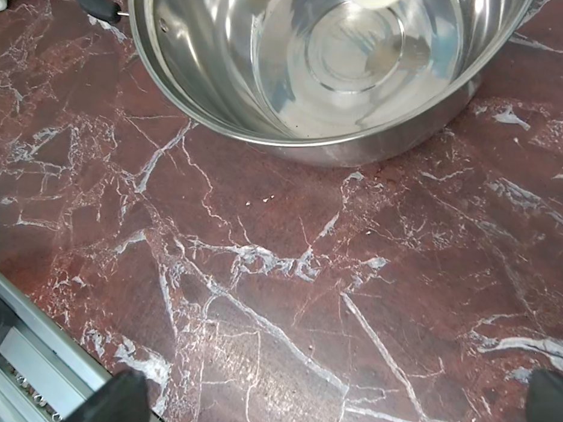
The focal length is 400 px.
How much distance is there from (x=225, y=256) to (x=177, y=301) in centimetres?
5.1

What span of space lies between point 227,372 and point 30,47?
0.40 metres

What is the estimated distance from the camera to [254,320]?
324 millimetres

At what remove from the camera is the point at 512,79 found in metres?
0.28

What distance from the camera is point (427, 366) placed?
27.5cm

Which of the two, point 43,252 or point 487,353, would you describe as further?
point 43,252

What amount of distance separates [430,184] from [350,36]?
14.2cm

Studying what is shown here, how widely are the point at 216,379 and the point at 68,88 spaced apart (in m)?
0.31

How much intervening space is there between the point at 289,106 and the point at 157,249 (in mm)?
159

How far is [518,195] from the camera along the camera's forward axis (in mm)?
269

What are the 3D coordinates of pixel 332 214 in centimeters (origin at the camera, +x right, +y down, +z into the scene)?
(4.2, 0.1, 31.6)

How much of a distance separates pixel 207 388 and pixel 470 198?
9.24 inches

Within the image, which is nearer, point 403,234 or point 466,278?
point 466,278

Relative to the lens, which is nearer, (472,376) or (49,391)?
(472,376)

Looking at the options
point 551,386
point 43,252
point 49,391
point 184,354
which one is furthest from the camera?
point 43,252

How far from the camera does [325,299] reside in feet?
1.01

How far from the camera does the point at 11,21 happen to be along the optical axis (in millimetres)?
493

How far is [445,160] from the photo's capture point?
0.29 m

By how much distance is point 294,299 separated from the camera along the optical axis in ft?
1.03

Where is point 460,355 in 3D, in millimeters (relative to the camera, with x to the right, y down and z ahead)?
(120, 89, 268)

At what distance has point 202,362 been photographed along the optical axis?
0.33m

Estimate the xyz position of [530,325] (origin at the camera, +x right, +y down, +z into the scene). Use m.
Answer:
(0.164, 0.069, 0.255)

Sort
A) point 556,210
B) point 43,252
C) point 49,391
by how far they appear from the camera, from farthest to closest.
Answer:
point 43,252, point 49,391, point 556,210
